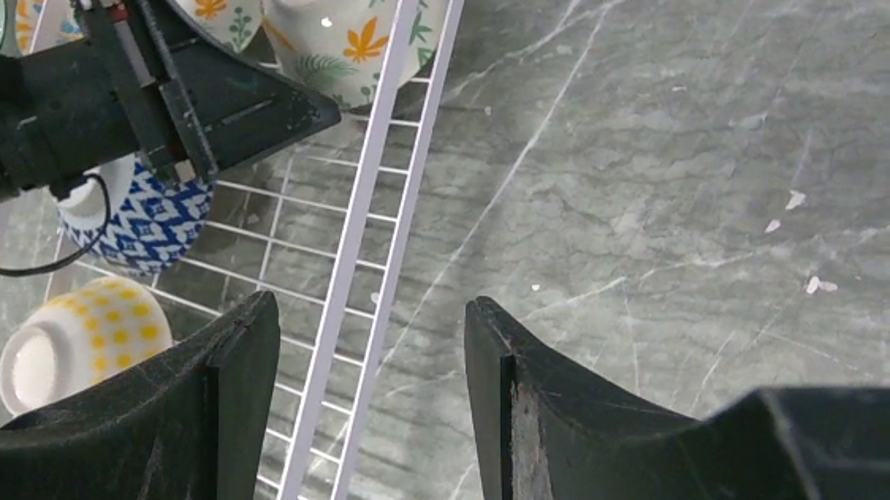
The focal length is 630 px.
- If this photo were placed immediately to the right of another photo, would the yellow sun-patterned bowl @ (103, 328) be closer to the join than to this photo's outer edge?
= yes
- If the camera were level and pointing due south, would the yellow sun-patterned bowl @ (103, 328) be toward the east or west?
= east
